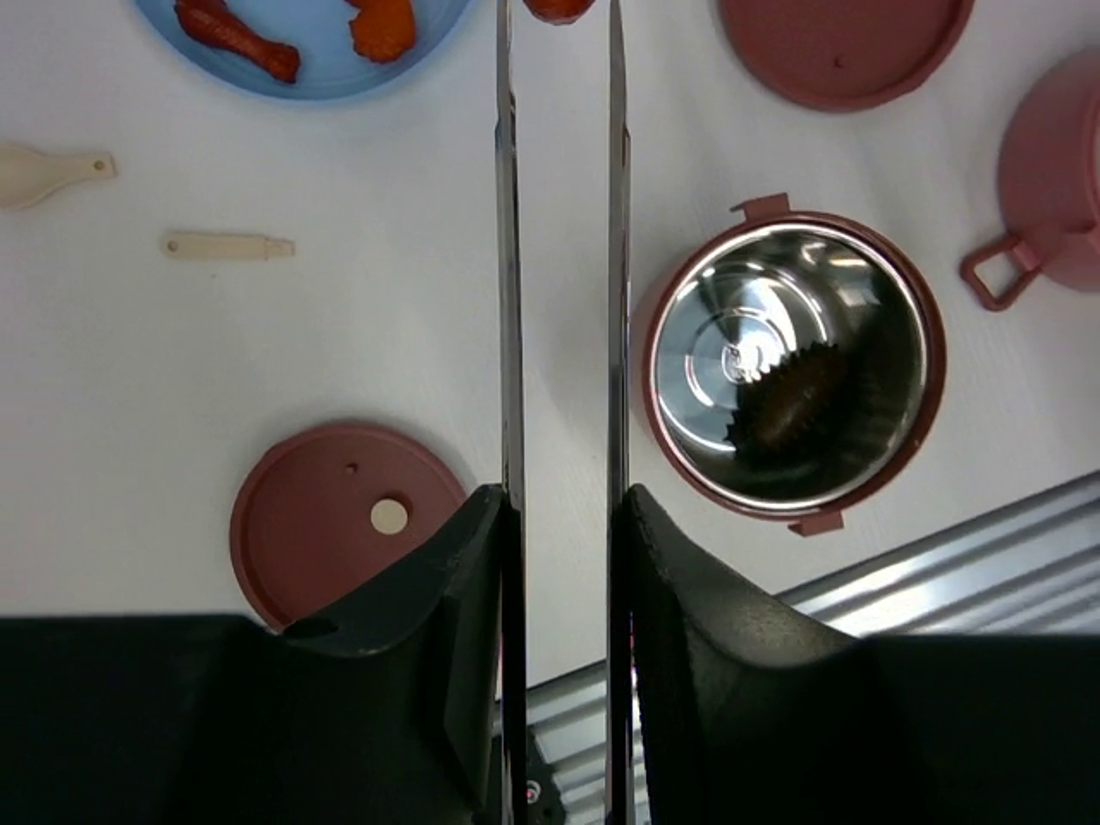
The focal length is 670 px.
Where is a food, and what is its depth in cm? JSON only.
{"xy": [384, 26], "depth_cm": 35.1}
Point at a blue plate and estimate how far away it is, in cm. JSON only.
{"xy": [334, 73], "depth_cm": 36.4}
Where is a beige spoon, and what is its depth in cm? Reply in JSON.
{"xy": [31, 176], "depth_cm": 36.0}
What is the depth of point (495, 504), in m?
0.128
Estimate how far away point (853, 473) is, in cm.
33.3
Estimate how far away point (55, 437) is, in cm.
38.9
